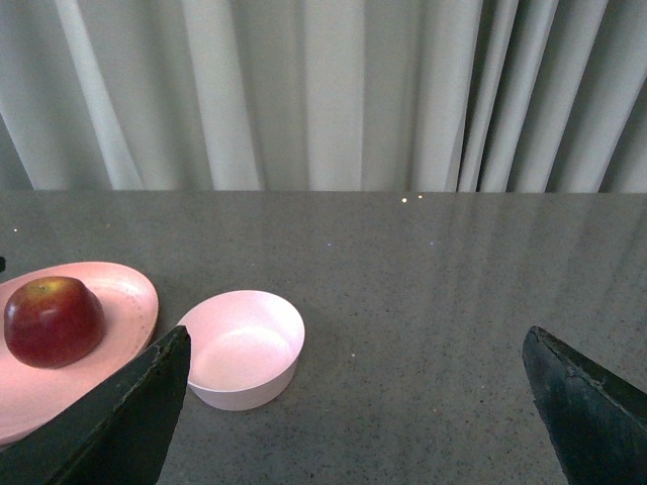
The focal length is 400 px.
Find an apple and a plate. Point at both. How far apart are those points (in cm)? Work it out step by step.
Apple: pixel (55, 318), depth ≈ 36.8 cm
Plate: pixel (34, 394), depth ≈ 36.2 cm
Offset in the image plane ≈ 6.9 cm
Depth offset = 36.8 - 36.2 = 0.6 cm
Straight-line distance = √(offset in the image plane² + depth offset²) = √(6.9² + 0.6²) = 6.9 cm
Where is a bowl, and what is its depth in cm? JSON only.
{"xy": [248, 332], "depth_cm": 43.1}
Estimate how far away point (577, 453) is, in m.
0.082
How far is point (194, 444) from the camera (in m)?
0.328
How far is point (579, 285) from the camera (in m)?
0.501
